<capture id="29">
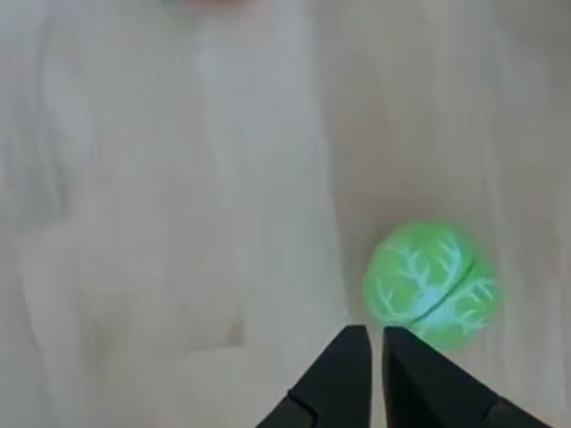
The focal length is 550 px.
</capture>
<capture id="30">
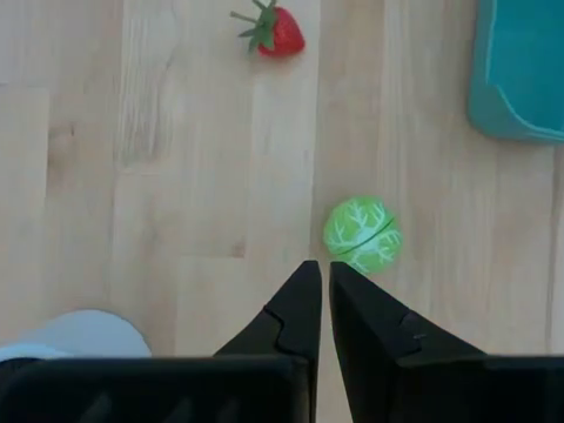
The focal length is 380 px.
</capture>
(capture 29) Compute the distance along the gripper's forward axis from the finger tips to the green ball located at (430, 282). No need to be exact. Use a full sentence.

The remaining forward travel before the fingers are even with the green ball located at (430, 282) is 88 mm.

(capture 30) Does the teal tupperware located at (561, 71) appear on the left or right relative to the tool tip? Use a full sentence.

The teal tupperware located at (561, 71) is positioned to the gripper's right.

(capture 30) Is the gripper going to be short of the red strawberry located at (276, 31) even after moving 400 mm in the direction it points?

No

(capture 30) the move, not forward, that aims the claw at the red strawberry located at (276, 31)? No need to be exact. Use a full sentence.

To face the red strawberry located at (276, 31) head-on, the hand should translate 22 mm left and 84 mm up.

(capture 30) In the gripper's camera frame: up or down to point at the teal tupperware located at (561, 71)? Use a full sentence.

For the fingers to point right at the teal tupperware located at (561, 71), the wrist-cam view says move up.

